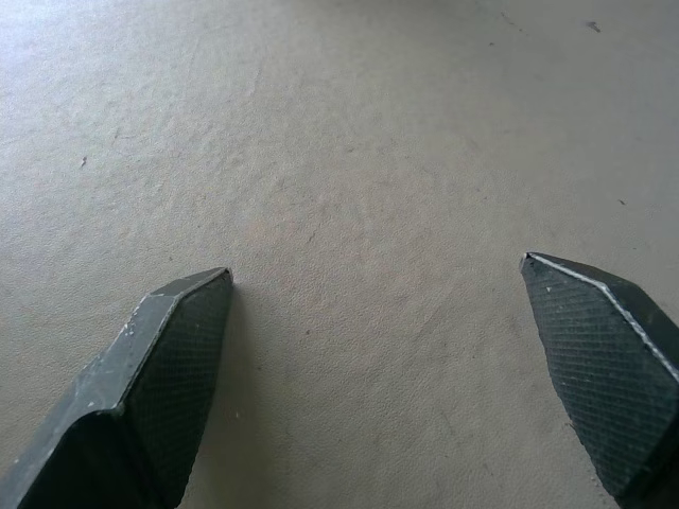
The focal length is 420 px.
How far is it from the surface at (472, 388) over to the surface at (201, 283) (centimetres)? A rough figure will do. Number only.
6
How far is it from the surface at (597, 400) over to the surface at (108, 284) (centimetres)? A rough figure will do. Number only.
11
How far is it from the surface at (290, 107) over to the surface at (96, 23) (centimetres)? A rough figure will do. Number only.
8
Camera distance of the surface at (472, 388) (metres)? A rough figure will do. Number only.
0.10
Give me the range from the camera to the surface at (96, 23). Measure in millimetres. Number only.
146
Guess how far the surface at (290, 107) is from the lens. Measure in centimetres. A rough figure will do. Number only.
14
